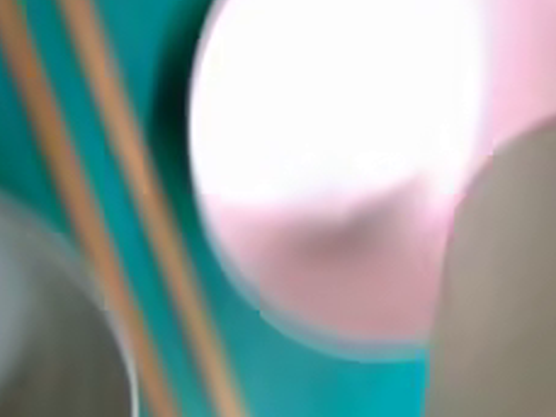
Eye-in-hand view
> How far is the small plate seen at <365, 107> away from the chopsticks seen at <76, 183>?
Options: 8.5 cm | 20.1 cm | 13.1 cm
8.5 cm
> Judging from the image, how far is point <239, 54> from point <537, 90>?
Options: 9.7 cm | 20.4 cm | 4.6 cm
9.7 cm
> Looking at this photo, what's the depth of point <537, 90>?
Options: 35.8 cm | 9.5 cm | 14.8 cm | 23.0 cm
23.0 cm
> How far is point <239, 54> from where the picture was taken?
Options: 10.9 cm | 6.3 cm | 18.7 cm
18.7 cm
